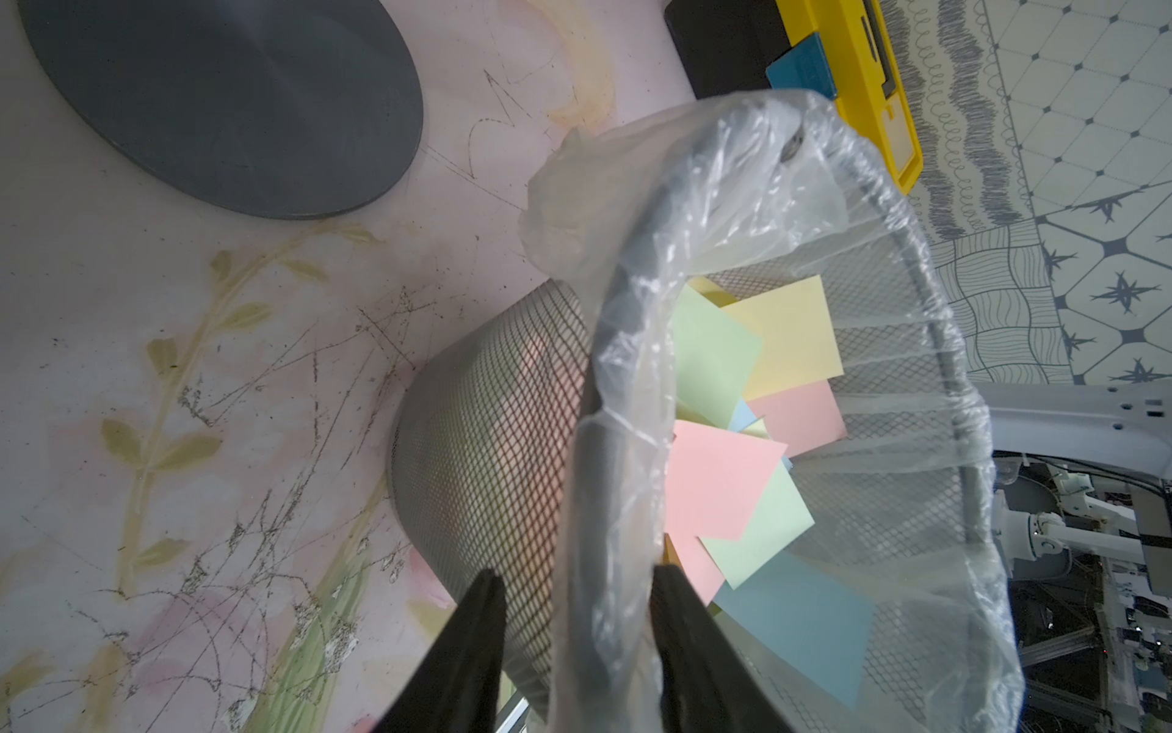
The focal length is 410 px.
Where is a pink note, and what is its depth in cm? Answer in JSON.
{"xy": [803, 418], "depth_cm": 23.3}
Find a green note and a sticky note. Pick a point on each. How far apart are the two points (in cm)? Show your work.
Green note: pixel (718, 347), depth ≈ 19.7 cm
Sticky note: pixel (787, 314), depth ≈ 20.6 cm
Offset across the image ≈ 4.1 cm
Depth offset = 20.6 − 19.7 = 0.9 cm
Straight-line distance = √(offset across the image² + depth offset²) = √(4.1² + 0.9²) = 4.2 cm
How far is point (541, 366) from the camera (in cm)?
15.1
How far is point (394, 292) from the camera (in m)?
0.302
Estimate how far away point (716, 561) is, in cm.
19.1
